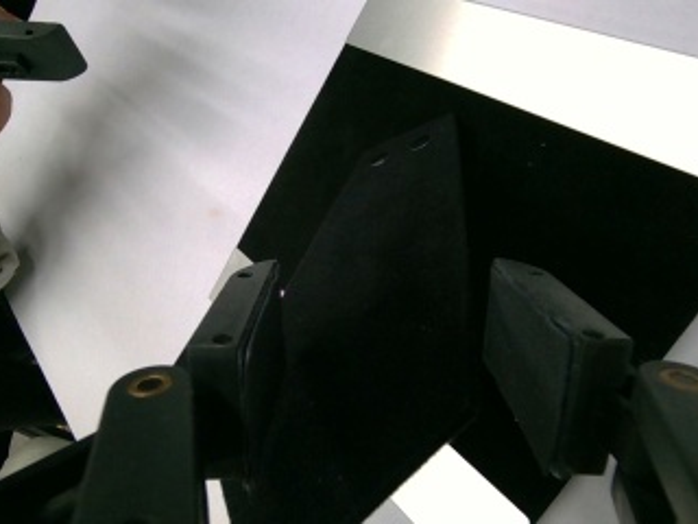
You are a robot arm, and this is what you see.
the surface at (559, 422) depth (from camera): 7.3 centimeters
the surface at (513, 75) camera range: 16.0 centimeters
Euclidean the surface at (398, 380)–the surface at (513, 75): 11.8 centimeters
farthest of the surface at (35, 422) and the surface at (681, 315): the surface at (35, 422)
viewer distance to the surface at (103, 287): 28.3 centimeters
